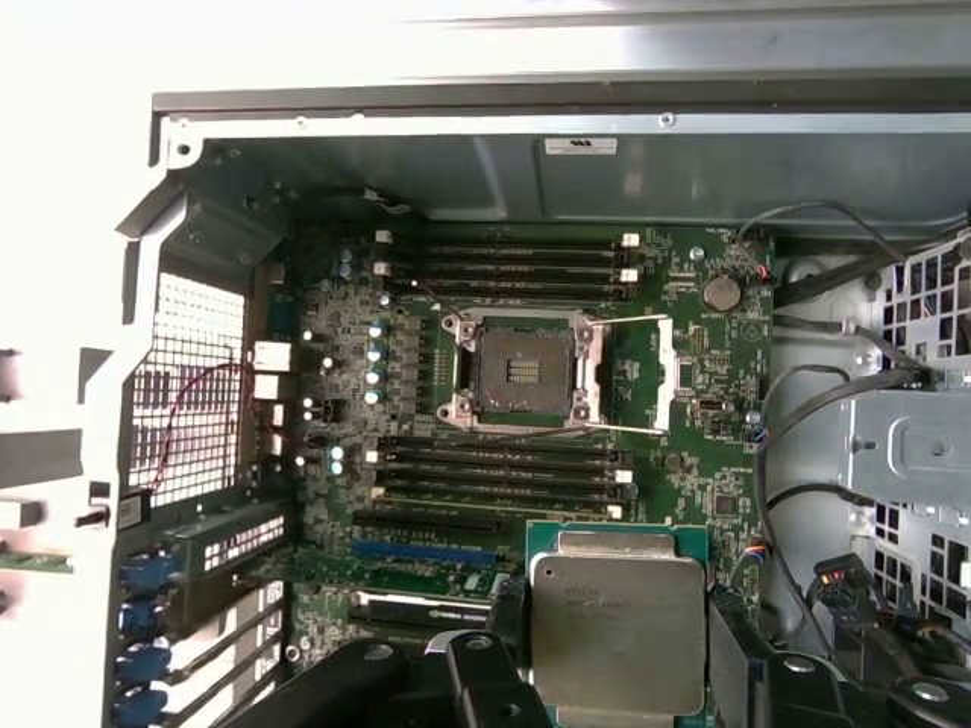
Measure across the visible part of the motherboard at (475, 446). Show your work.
Physical span ≈ 28.5 cm
Opposite edges: (278, 443), (753, 451)
Span in the image = sqrt((753 - 278)^2 + (451 - 443)^2) = 475 px
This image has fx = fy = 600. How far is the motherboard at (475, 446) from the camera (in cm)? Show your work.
Depth = focal length * physical span / span in the image = 600 * 28.5 / 475 = 36.0 cm
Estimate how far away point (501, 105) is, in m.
0.222
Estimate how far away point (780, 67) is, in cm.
35.8
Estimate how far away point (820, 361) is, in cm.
35.6
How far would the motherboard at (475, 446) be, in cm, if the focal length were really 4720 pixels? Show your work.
Depth = focal length * physical span / span in the image = 4720 * 28.5 / 475 = 283.2 cm
